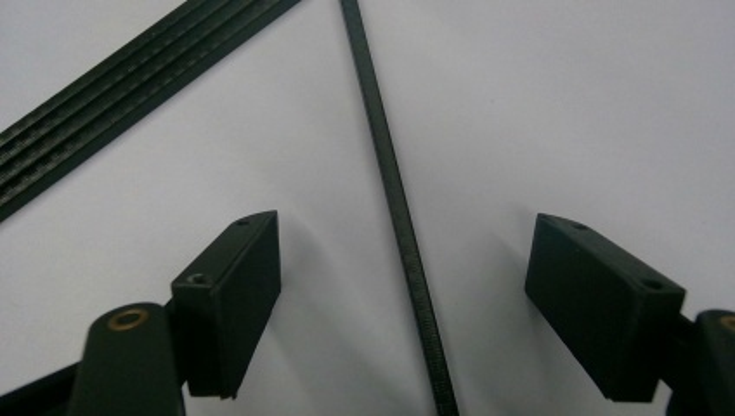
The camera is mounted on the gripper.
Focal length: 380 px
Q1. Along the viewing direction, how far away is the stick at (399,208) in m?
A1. Somewhere near 0.113 m.

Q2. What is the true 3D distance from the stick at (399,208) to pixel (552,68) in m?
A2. About 0.075 m.

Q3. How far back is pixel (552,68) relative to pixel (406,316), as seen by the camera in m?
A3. Around 0.027 m, I think.

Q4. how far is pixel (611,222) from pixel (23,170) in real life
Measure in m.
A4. About 0.177 m apart.

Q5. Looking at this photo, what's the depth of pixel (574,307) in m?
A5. 0.073 m, roughly.

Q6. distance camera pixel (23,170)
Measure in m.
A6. That's 0.112 m.

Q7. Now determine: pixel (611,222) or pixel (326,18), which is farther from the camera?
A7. It would be pixel (326,18).

